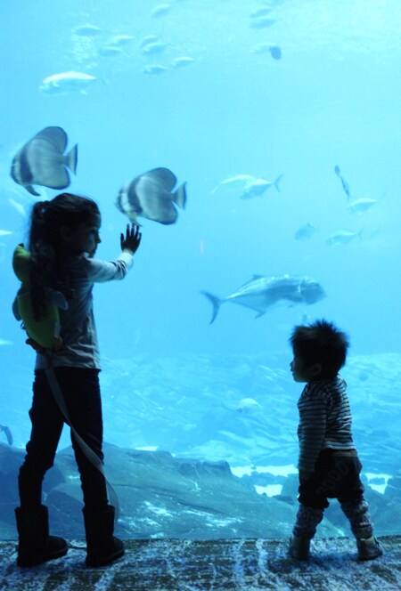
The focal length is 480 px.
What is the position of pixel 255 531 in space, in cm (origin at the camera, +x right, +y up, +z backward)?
(64, -277, -567)

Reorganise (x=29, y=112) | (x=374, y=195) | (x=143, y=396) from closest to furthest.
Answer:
1. (x=143, y=396)
2. (x=29, y=112)
3. (x=374, y=195)

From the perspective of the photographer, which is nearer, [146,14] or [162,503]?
[162,503]

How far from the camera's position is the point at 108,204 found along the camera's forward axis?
68.6 metres

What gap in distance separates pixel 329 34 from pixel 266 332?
38758 millimetres

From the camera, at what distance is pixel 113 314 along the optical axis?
6725 cm

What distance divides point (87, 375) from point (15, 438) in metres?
21.1

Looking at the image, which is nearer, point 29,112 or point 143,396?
point 143,396

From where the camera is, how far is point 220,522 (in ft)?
19.4

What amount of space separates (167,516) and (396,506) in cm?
376

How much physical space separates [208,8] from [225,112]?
49.5 ft

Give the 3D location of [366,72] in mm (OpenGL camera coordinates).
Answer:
(11267, 15134, -32844)

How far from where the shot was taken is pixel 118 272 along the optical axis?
80.2 inches

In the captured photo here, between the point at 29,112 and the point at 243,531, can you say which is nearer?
the point at 243,531

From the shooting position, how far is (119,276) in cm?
206

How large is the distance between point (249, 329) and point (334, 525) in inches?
2066

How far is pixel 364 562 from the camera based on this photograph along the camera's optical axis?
5.75 feet

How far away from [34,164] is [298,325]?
2.12 metres

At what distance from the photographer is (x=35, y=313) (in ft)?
6.15

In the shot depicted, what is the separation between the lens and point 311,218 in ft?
241

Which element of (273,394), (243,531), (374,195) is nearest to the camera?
(243,531)

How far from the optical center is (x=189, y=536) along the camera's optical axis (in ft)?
16.7

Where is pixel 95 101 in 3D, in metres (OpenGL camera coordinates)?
(-8.42, 15.66, -38.97)
